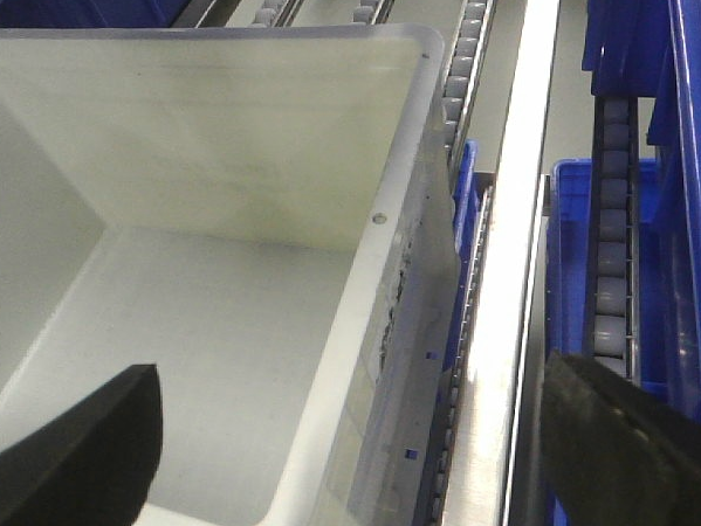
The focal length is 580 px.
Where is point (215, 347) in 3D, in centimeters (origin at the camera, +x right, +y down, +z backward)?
(-11.2, 7.1, -48.8)

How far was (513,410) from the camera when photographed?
1.297ft

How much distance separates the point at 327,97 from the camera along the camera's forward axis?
0.378 m

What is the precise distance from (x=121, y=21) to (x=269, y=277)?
48.3 cm

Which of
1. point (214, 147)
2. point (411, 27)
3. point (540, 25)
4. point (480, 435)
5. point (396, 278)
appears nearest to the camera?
point (396, 278)

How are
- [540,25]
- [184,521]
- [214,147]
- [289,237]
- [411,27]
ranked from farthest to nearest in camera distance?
[540,25] → [289,237] → [214,147] → [411,27] → [184,521]

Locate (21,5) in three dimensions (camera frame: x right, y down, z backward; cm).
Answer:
(-37.5, -29.5, -66.3)

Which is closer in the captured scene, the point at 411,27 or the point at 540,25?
the point at 411,27

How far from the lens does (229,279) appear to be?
1.731 feet

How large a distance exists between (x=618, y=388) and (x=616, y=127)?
533 mm

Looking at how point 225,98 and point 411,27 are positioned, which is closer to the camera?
point 411,27

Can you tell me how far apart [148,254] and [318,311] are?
0.192 m

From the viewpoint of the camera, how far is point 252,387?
46.0 centimetres

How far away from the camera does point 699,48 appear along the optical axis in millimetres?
353

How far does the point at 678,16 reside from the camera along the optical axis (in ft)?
1.227

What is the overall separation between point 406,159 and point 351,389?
0.376ft

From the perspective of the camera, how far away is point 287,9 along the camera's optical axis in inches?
31.96

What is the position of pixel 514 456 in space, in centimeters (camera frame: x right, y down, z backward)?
(10.7, 12.7, -38.5)

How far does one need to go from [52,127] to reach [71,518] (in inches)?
18.92

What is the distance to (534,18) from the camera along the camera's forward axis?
0.656 meters

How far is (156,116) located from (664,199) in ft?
1.271

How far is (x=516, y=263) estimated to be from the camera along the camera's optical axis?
0.461 meters

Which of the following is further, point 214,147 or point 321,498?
point 214,147
